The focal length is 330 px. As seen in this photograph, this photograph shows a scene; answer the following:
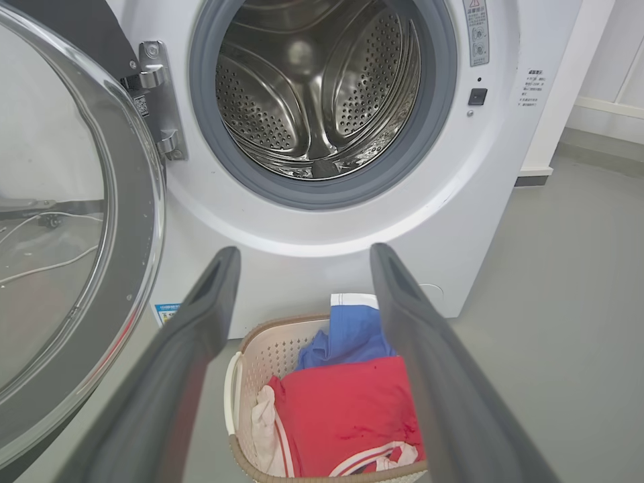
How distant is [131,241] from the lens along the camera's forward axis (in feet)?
1.054

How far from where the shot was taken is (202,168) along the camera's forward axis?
0.456 meters

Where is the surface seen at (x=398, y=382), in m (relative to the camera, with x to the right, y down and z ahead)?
(0.111, 0.207, 0.485)

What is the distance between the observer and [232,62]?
0.701 m

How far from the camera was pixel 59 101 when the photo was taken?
0.787 ft

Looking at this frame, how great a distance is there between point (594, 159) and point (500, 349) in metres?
1.377

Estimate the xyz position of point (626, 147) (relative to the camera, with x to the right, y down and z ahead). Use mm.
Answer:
(1466, -453, 1515)

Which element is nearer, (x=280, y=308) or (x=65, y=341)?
(x=65, y=341)

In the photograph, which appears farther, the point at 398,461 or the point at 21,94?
the point at 398,461

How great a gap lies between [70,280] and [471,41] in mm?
518

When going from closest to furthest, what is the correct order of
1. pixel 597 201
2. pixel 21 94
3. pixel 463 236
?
pixel 21 94
pixel 463 236
pixel 597 201

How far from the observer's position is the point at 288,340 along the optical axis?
570 millimetres

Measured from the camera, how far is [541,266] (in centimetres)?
89.9

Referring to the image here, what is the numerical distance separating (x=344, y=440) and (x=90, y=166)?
0.445 metres

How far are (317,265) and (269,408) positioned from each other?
0.791ft

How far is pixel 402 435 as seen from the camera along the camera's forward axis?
477 millimetres

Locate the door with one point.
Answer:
(28, 235)

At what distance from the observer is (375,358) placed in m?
0.518
